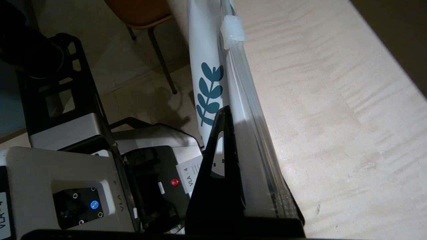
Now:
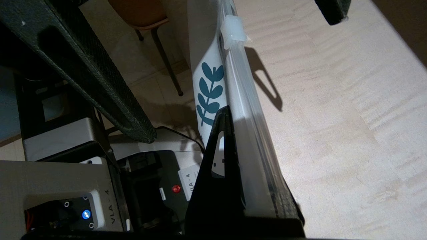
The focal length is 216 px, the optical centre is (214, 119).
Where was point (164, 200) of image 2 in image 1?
[163, 193]
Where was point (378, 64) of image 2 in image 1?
[360, 59]
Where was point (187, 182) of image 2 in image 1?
[185, 176]
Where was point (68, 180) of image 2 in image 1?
[83, 169]
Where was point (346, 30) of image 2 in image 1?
[333, 30]
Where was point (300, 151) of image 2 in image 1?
[297, 132]
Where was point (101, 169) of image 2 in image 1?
[108, 161]
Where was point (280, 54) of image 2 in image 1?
[278, 51]
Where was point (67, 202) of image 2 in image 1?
[75, 194]
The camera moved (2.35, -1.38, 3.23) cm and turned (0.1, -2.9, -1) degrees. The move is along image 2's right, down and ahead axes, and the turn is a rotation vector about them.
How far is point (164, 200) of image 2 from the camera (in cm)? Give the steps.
Match in image 1: (163, 193)
Lens distortion: small
Corrected for the turn = (163, 193) rotated by (-0.1, 2.9, 1) degrees = (173, 192)
Shift in x = 173 − 164 = 9 px, too small to triangulate
Estimated depth ≈ 70.0 cm
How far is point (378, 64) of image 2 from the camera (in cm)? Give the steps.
Match in image 1: (360, 59)
Lens distortion: small
Corrected for the turn = (360, 59) rotated by (-0.1, 2.9, 1) degrees = (378, 60)
Shift in y = 60 − 64 = -4 px, too small to triangulate
Estimated depth ≈ 21.6 cm
